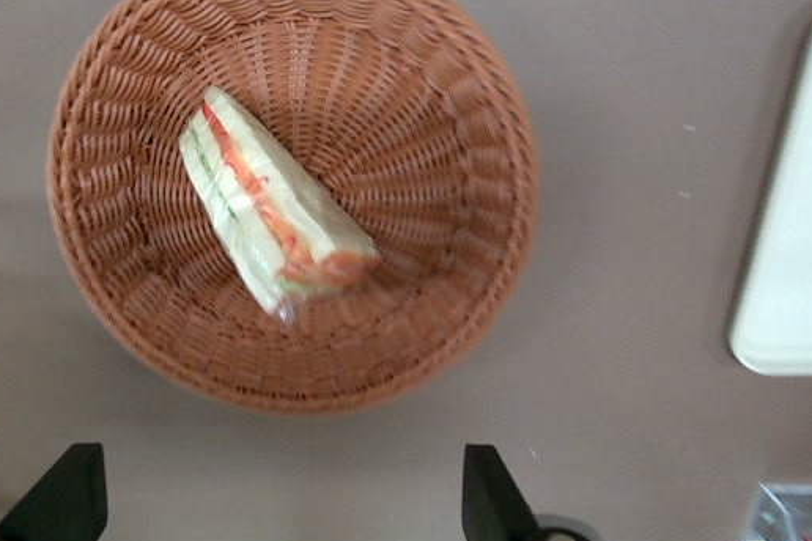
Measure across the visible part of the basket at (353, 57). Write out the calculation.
Actual span ≈ 28.7 cm
Edges: (47, 176), (535, 176)
Span in the image = 535 - 47 = 488 px
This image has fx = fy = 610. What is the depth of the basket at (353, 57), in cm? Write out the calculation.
Depth = focal length × actual span / span in the image = 610 × 28.7 / 488 = 35.9 cm
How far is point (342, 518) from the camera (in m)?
0.531
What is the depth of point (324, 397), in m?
0.416
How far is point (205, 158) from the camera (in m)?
0.362
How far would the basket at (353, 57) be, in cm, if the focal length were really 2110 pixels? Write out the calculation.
Depth = focal length × actual span / span in the image = 2110 × 28.7 / 488 = 124.1 cm
